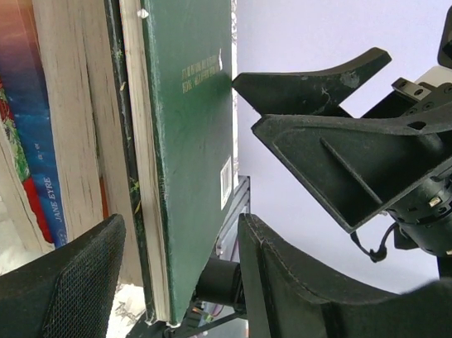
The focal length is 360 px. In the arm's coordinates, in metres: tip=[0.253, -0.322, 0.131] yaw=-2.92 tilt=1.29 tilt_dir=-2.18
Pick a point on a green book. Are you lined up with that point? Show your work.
Green book: at (173, 6)
Spot straight below the gripper: (147, 217)
Offset right in the picture ~ 0.007 m
Offset up in the picture ~ 0.087 m
Picture right, in the arm's axes = (cos(yaw), sin(yaw)) = (cos(-2.92), sin(-2.92)) = (-0.976, -0.220)
Picture up, in the arm's axes = (-sin(yaw), cos(yaw)) = (0.220, -0.976)
Move = offset right * picture right + offset up * picture up = 0.007 * (-0.976, -0.220) + 0.087 * (0.220, -0.976) = (0.012, -0.086) m
New position = tip + move = (0.253, -0.322) + (0.012, -0.086) = (0.265, -0.408) m
Distance to move = sqrt(0.012**2 + (-0.086)**2) = 0.087 m
Lined up (within 0.02 m)? 0.087 >= 0.02, so no
